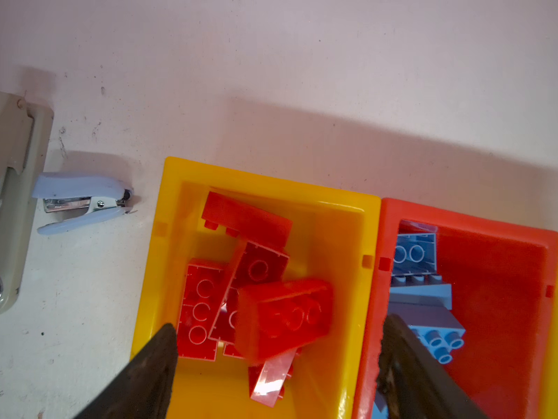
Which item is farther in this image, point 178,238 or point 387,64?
point 387,64

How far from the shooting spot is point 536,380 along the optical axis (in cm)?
15.8

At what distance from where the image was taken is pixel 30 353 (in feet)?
0.55

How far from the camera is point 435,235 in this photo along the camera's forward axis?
0.673ft

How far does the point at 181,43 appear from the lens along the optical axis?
187 millimetres

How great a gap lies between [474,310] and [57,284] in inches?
12.75

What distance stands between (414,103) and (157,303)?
0.26 metres

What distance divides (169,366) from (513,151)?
1.103ft

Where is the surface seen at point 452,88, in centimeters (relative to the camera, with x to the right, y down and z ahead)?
(16.5, -10.8, 23.9)

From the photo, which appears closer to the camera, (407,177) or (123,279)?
(123,279)

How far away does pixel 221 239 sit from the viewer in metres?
0.19

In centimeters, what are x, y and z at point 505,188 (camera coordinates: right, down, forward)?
(22.0, -2.0, 25.0)

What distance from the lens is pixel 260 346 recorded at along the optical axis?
135mm

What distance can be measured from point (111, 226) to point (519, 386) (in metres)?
0.30

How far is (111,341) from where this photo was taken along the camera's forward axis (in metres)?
0.18

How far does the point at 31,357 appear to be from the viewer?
16.8 centimetres

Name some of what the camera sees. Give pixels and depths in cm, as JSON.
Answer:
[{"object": "small blue stapler", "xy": [81, 199], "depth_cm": 15.4}, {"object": "blurred red brick", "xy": [284, 315], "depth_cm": 14.2}]
